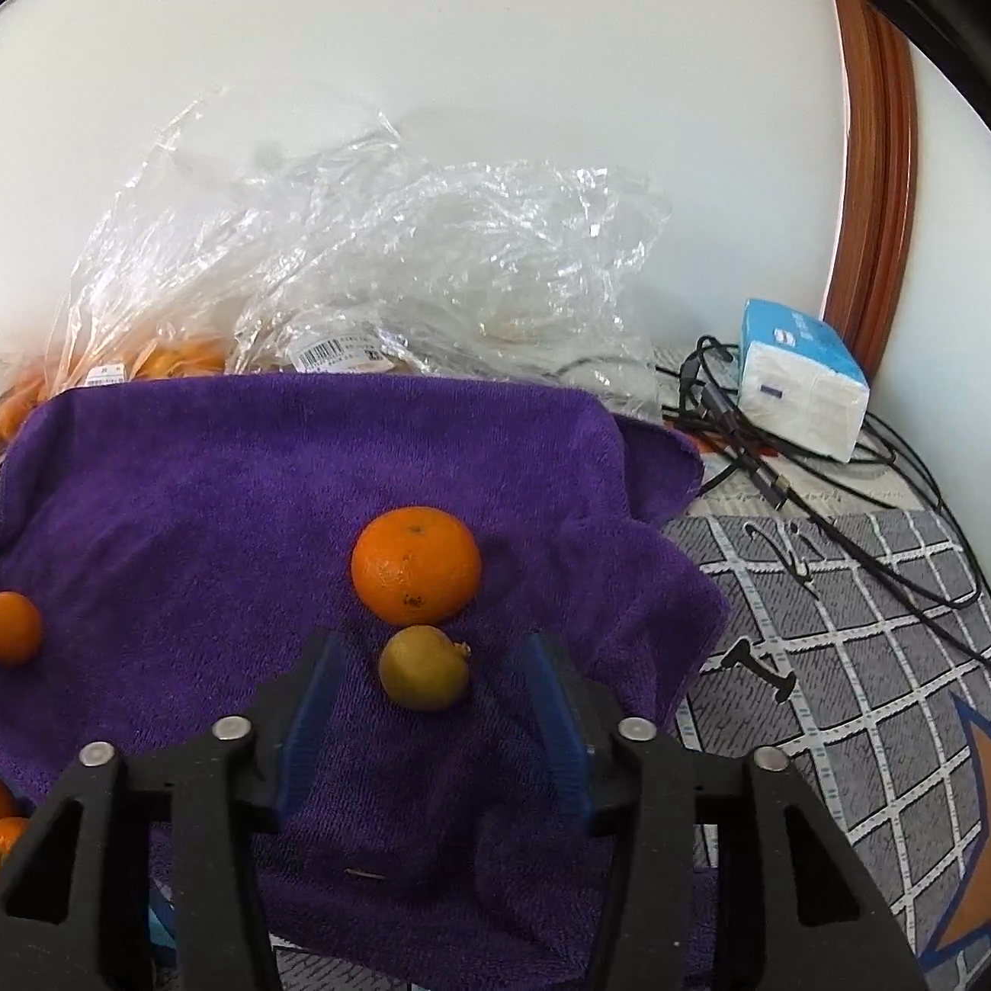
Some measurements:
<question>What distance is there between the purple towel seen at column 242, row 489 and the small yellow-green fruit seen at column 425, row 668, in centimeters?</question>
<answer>About 13.3 cm apart.</answer>
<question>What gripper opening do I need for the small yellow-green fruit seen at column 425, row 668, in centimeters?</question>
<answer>Best guess: 2.6 cm.</answer>
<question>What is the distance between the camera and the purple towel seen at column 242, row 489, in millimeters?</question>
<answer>207 mm.</answer>
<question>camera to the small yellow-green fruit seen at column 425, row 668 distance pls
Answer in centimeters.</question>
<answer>Close to 12.2 cm.</answer>
